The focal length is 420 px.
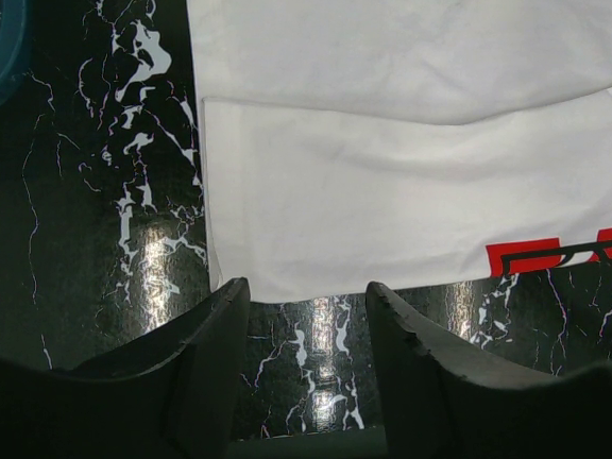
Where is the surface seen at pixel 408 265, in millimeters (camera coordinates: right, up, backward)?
(82, -29, -331)

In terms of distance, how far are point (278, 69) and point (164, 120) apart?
92mm

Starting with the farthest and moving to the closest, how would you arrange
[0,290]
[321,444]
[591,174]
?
[591,174] → [321,444] → [0,290]

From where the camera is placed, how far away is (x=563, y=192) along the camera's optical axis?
35.1 centimetres

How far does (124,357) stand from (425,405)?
5.8 centimetres

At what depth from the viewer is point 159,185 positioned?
0.985 feet

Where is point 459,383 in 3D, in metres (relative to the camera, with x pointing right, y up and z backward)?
(0.023, -0.023, -0.061)

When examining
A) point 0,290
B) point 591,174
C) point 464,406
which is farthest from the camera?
point 591,174

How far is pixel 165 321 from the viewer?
303 mm

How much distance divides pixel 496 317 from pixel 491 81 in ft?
0.650

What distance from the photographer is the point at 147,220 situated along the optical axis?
0.983 feet

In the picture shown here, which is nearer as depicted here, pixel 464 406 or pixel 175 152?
pixel 464 406

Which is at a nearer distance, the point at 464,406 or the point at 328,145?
the point at 464,406

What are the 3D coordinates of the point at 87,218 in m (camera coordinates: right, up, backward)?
(-0.154, 0.008, -0.293)

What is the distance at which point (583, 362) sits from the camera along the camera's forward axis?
0.364m

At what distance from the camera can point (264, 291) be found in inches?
12.14

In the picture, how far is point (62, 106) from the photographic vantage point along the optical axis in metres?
0.288

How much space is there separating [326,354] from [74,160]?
0.233 metres

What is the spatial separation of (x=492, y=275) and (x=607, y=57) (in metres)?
0.219

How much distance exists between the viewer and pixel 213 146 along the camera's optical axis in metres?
0.304

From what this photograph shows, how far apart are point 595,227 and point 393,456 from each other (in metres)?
0.346

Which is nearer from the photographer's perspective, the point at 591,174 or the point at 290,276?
the point at 290,276

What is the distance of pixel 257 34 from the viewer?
12.17 inches
